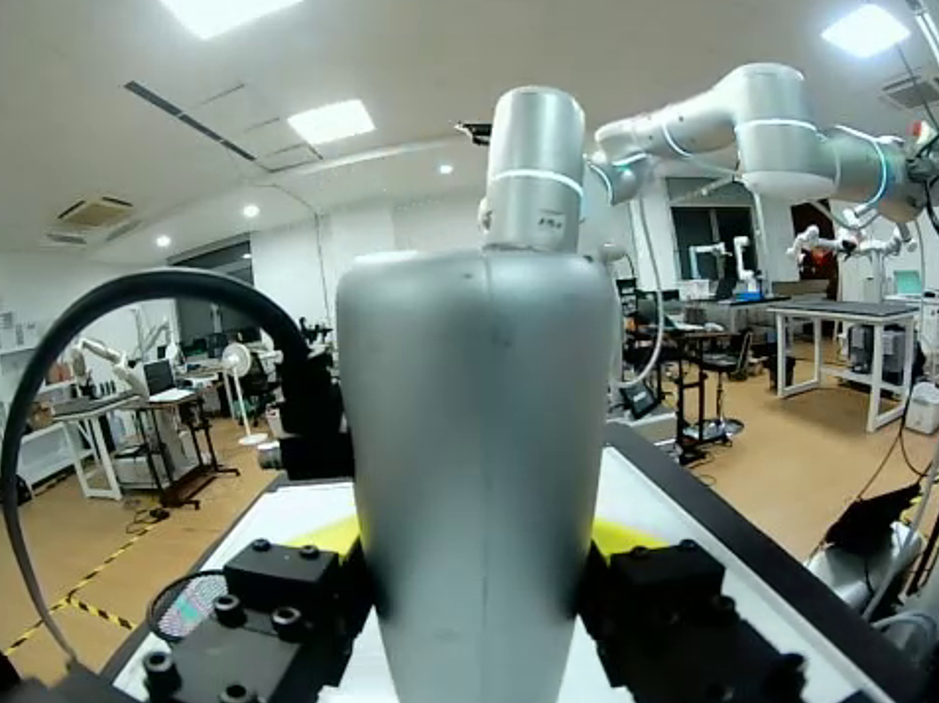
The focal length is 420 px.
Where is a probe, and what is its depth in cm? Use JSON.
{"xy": [477, 501], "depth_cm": 7.5}
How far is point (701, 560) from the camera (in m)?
0.076
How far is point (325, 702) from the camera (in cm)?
21.8
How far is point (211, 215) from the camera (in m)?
3.941
